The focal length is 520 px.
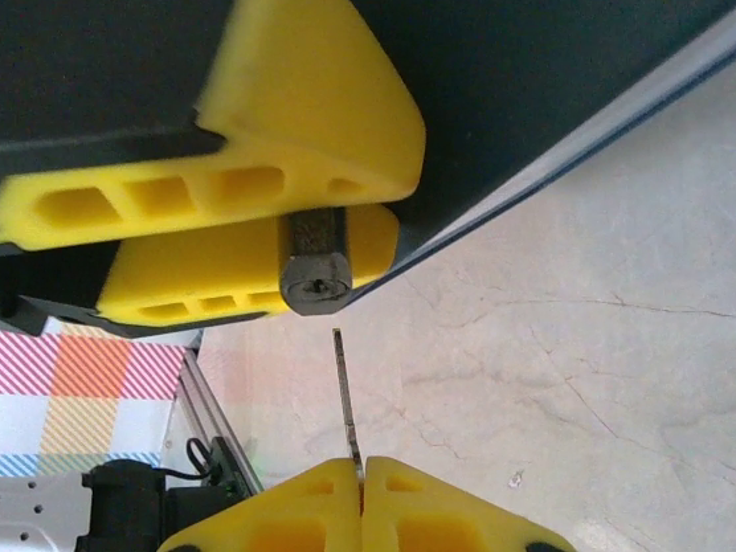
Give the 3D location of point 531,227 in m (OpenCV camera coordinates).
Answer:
(0.078, -0.023, 0.251)

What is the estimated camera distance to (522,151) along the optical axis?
78 mm

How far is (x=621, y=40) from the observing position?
0.204 ft

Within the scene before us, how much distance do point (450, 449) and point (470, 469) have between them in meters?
0.02

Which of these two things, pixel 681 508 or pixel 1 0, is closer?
pixel 1 0

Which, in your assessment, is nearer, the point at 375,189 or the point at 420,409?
the point at 375,189

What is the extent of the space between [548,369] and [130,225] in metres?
0.20

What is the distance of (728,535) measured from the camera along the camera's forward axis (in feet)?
0.54

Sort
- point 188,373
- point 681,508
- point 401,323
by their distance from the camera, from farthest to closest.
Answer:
point 188,373 > point 401,323 > point 681,508

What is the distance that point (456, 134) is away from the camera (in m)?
0.09

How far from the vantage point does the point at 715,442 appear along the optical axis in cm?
17.1

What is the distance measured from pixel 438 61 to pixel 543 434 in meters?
0.19

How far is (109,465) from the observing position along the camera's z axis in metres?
0.42

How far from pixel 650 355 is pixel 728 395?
0.03 meters

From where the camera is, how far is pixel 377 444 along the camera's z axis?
323 millimetres

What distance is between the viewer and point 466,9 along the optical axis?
76 millimetres

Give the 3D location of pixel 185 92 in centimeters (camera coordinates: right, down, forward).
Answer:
(-2.1, -2.1, 6.0)
